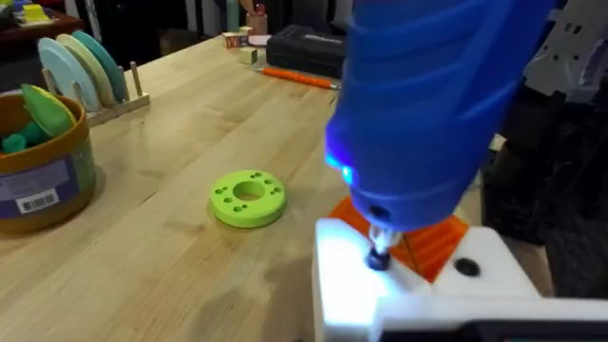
The distance between the camera and the bucket near (x=43, y=162) comes out to 32.4 cm.
The vector from the green disc near (x=248, y=198) to the bucket near (x=43, y=162) has a length of 20.6 cm.
The distance from the camera to point (x=507, y=166) is 42.7 cm.
In this image, the depth of point (x=166, y=110) is roughly 59.9 cm.
The z-distance from the camera to point (x=446, y=86) is 7.3 cm.
The camera is separated from the green disc near (x=248, y=198) by 42.2 cm.
